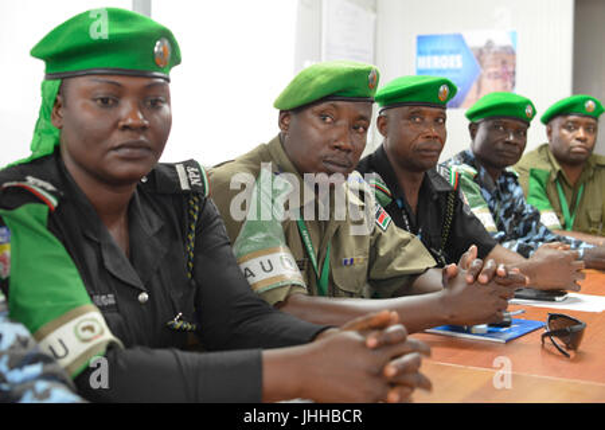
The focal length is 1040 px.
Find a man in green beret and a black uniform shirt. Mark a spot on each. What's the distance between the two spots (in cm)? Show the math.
Man in green beret: pixel (336, 218), depth: about 247.7 cm
Black uniform shirt: pixel (430, 212), depth: about 300.8 cm
Gap across the image: about 29.1 cm
Depth gap = 300.8 - 247.7 = 53.1 cm
Total distance = sqrt(gap across the image^2 + depth gap^2) = sqrt(29.1^2 + 53.1^2) = 60.6 cm
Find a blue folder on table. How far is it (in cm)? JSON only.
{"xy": [491, 331], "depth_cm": 226.6}
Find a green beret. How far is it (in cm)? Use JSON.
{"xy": [108, 46], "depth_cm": 185.4}
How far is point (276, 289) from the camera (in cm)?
220.0
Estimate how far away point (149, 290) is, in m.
1.966
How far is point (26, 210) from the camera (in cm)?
177.0
